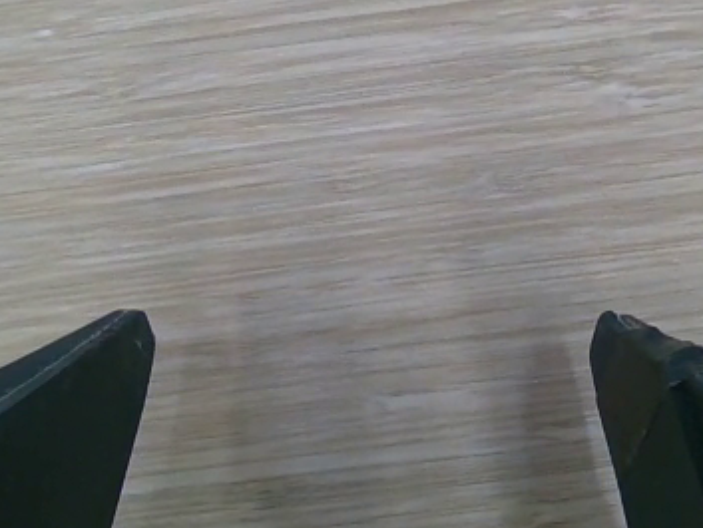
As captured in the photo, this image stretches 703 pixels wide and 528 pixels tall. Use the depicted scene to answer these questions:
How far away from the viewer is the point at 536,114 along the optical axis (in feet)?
0.64

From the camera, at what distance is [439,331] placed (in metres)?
0.18

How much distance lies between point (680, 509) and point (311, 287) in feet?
0.33

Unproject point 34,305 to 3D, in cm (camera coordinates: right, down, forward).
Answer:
(-7.6, 1.0, 19.1)

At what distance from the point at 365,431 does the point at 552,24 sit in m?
0.12

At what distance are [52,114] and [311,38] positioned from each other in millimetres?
72

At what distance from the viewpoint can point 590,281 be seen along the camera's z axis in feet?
0.59

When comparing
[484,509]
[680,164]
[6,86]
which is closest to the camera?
[484,509]

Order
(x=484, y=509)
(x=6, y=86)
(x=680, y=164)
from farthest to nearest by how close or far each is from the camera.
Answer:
(x=6, y=86), (x=680, y=164), (x=484, y=509)

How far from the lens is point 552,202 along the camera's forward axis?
187 millimetres

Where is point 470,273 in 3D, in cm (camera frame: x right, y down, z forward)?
(2.8, 0.2, 18.3)

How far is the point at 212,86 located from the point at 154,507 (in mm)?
106

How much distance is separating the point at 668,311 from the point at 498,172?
0.05m

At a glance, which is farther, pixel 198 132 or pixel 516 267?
pixel 198 132

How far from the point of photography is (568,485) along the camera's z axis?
165 millimetres

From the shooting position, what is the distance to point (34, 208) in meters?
0.20

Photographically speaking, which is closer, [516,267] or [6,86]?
[516,267]

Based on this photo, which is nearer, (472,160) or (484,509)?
(484,509)

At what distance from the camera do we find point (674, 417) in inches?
4.31

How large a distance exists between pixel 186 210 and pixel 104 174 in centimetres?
2.5

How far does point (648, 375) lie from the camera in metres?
0.12

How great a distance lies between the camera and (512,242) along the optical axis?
18.4 centimetres

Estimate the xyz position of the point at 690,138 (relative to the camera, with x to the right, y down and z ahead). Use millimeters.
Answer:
(84, -31, 189)
